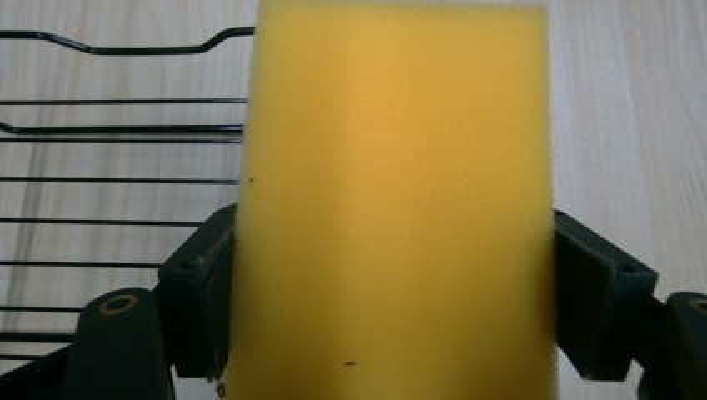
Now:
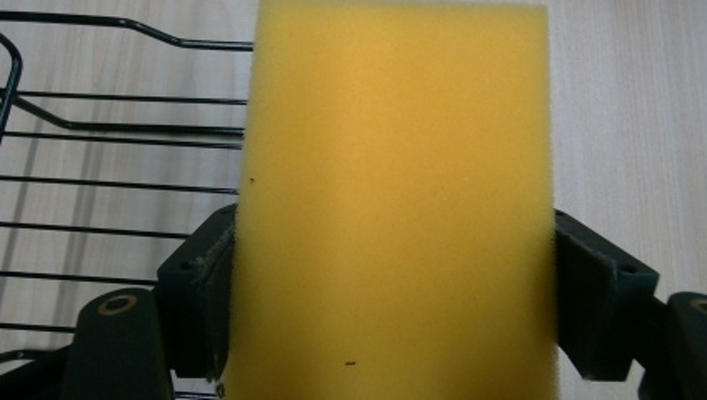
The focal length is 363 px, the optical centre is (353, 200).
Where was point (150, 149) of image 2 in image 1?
[90, 148]
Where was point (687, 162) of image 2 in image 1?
[586, 136]
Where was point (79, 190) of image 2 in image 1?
[27, 188]
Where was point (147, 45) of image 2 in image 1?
[85, 54]
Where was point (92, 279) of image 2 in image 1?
[40, 267]
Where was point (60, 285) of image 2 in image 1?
[12, 274]
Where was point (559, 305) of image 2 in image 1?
on the gripper
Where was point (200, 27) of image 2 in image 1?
[133, 34]
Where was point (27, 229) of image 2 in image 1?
out of view
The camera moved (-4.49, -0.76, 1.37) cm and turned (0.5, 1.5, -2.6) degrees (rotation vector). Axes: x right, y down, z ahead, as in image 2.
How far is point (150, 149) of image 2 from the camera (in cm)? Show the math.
In image 1: (90, 148)
Lens distortion: small
With the camera's turn undone = (90, 148) rotated by (-0.5, -1.5, 2.6) degrees = (78, 138)
Parallax in x = 78 - 150 = -72 px
Pixels from centre = 78 - 353 = -275 px
Depth = (focal length * move right - pixels from centre * move ahead) / parallax = (363 * (-4.49) - (-275) * 1.37) / (-72) = (-1629.87 - (-376.75)) / (-72) = -1253.12 / (-72) = 17.4 cm
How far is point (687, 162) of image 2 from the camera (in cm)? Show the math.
In image 1: (586, 136)
Lens distortion: small
With the camera's turn undone = (586, 136) rotated by (-0.5, -1.5, 2.6) degrees = (575, 151)
Parallax in x = 575 - 687 = -112 px
Pixels from centre = 575 - 353 = 222 px
Depth = (focal length * move right - pixels from centre * move ahead) / parallax = (363 * (-4.49) - 222 * 1.37) / (-112) = (-1629.87 - 304.14) / (-112) = -1934.01 / (-112) = 17.3 cm
